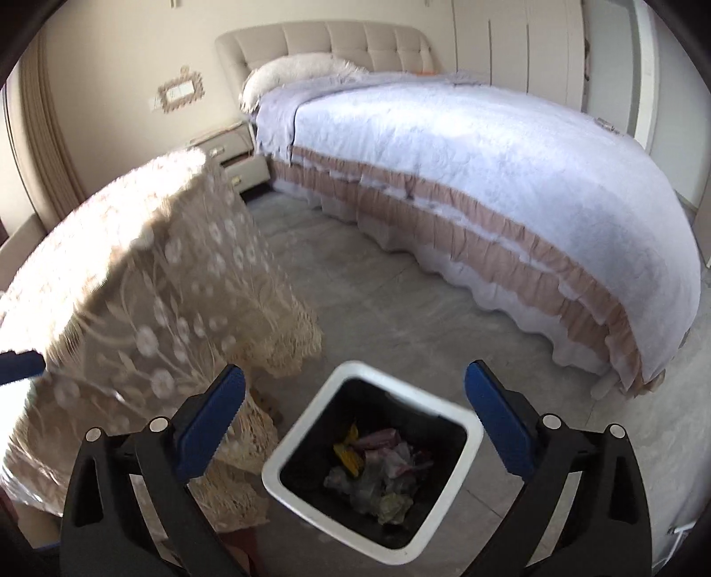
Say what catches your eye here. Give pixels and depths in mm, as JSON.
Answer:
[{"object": "crumpled trash", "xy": [377, 470], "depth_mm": 430}]

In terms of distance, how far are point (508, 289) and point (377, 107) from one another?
23.79 inches

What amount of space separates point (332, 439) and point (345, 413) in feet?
0.173

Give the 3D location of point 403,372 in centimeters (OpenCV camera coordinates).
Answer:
(11.8, 19.6, 63.6)

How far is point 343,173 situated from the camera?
2.813 ft

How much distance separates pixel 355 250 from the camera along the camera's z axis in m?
0.972

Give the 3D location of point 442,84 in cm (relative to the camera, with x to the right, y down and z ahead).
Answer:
(51.9, -122.7, 120.6)

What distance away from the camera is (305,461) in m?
0.319

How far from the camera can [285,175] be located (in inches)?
48.16

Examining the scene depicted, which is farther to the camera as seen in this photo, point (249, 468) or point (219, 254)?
point (249, 468)

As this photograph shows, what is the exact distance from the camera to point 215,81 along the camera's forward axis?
1118 millimetres

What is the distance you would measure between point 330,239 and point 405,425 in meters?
0.786

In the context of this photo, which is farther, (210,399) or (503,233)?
(503,233)

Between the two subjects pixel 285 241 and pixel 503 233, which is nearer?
pixel 503 233

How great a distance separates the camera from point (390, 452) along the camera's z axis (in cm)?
44.2

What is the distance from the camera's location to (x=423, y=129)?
0.548 metres

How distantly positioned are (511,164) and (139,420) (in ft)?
2.115

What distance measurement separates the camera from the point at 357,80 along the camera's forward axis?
3.967 ft
